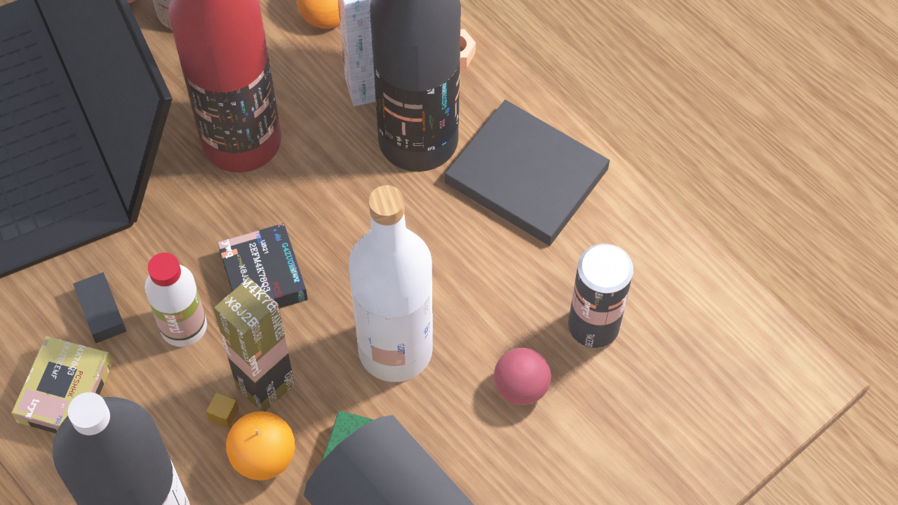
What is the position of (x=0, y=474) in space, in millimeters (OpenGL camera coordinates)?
(-685, -339, -2395)

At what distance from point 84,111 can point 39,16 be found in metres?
0.148

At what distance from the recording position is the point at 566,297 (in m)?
1.627

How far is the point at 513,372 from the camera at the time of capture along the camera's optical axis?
60.14 inches

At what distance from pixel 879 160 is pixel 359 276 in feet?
4.926

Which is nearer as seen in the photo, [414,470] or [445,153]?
[414,470]

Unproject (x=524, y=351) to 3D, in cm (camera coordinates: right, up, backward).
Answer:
(7.4, -9.8, -154.1)

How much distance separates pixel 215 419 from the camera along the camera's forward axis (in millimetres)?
1550

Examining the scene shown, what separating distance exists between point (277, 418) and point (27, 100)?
490 millimetres

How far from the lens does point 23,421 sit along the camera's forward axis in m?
1.547

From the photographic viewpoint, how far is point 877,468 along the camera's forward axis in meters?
2.406

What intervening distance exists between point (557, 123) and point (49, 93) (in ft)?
1.838

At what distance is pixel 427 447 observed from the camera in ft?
5.080

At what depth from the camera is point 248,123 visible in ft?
5.308

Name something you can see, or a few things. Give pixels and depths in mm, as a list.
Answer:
- box (265,264): 1614 mm
- can (600,295): 1490 mm

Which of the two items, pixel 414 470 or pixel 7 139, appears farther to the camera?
pixel 7 139

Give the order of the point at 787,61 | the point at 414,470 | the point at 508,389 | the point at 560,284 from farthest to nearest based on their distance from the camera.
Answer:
the point at 787,61 → the point at 560,284 → the point at 508,389 → the point at 414,470

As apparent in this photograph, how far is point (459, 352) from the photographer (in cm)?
159.7
